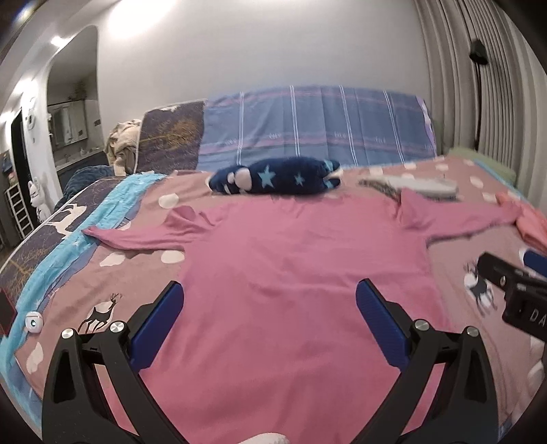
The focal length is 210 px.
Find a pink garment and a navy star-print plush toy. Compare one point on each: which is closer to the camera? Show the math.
Pink garment: pixel (270, 344), depth: about 18.9 cm
Navy star-print plush toy: pixel (293, 176), depth: about 48.4 cm
Depths: 18.9 < 48.4
Answer: pink garment
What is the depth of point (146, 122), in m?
1.113
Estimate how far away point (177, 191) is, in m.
0.693
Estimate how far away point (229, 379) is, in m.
0.155
